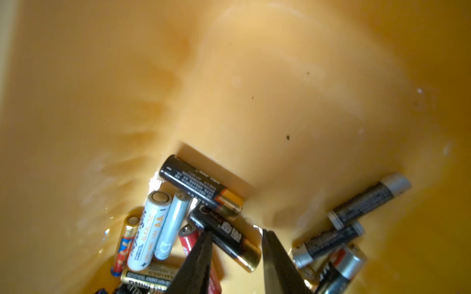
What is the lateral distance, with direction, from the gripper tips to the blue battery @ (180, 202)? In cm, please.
3.3 centimeters to the left

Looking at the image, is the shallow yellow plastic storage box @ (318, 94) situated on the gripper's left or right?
right

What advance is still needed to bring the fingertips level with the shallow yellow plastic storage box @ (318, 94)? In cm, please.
2.6 centimeters

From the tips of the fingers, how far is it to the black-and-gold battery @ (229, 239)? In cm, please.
0.4 centimeters

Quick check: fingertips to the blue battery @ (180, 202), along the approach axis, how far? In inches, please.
0.4 inches

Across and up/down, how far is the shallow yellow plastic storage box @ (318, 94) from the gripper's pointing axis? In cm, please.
4.2 centimeters to the right; 7.2 centimeters up

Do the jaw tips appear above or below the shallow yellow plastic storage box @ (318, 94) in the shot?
below

